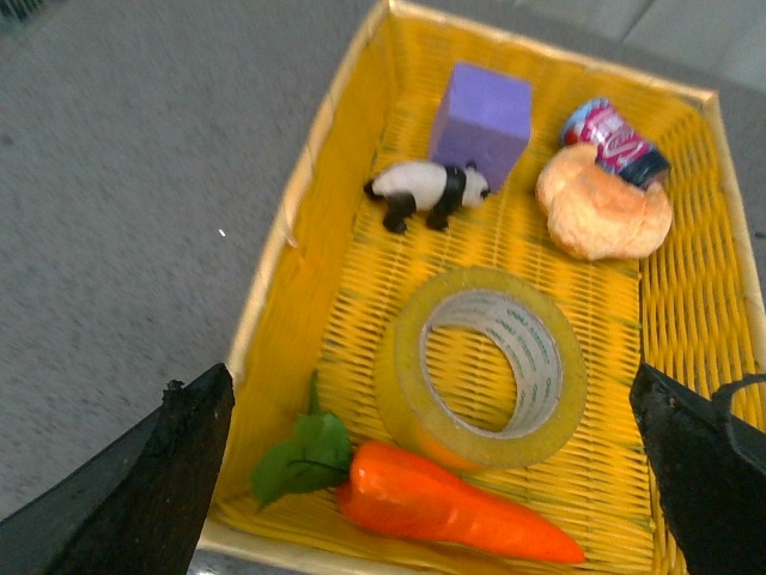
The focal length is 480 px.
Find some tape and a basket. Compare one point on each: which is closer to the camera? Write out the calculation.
Tape: at (491, 302), depth ~ 27.8 cm
Basket: at (682, 310), depth ~ 31.9 cm
Compare the depths: 27.8 < 31.9
Answer: tape
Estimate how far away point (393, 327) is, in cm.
25.2
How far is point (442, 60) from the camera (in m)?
0.388
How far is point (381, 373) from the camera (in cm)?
26.4
